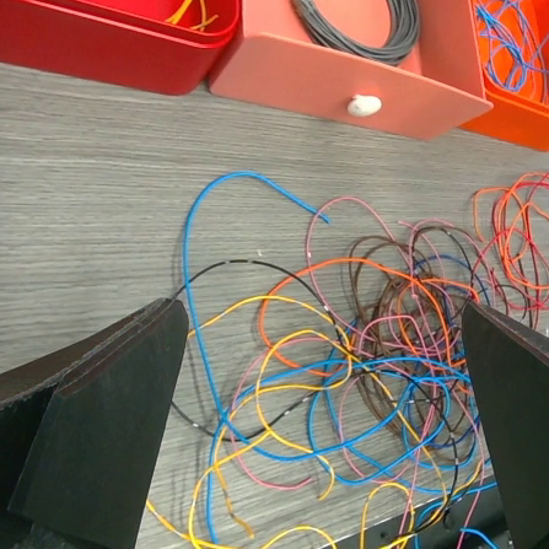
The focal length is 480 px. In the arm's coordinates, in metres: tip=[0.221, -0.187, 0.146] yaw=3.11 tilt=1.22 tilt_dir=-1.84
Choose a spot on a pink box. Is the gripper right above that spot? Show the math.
Pink box: pixel (272, 66)
Going straight down, the gripper lands at: (194, 345)
Offset right in the image: about 0.019 m
Offset up in the image: about 0.150 m
Image right, in the arm's axes = (cos(yaw), sin(yaw)) = (cos(3.11), sin(3.11)) = (-1.000, 0.032)
Image up, in the arm's axes = (-sin(yaw), cos(yaw)) = (-0.032, -1.000)
Move = offset right * image right + offset up * image up = 0.019 * (-1.000, 0.032) + 0.150 * (-0.032, -1.000) = (-0.024, -0.149) m
New position = tip + move = (0.221, -0.187) + (-0.024, -0.149) = (0.197, -0.336) m
Length of the move = sqrt((-0.024)^2 + (-0.149)^2) = 0.151 m
Lined up (within 0.02 m)? 0.151 >= 0.02, so no
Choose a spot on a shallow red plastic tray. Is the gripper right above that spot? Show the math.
Shallow red plastic tray: pixel (96, 27)
Going straight down, the gripper lands at: (194, 345)
Offset right in the image: about -0.068 m
Offset up in the image: about 0.132 m
Image right, in the arm's axes = (cos(yaw), sin(yaw)) = (cos(3.11), sin(3.11)) = (-1.000, 0.032)
Image up, in the arm's axes = (-sin(yaw), cos(yaw)) = (-0.032, -1.000)
Move = offset right * image right + offset up * image up = -0.068 * (-1.000, 0.032) + 0.132 * (-0.032, -1.000) = (0.064, -0.134) m
New position = tip + move = (0.221, -0.187) + (0.064, -0.134) = (0.285, -0.321) m
Length of the move = sqrt(0.064^2 + (-0.134)^2) = 0.148 m
Lined up (within 0.02 m)? 0.148 >= 0.02, so no
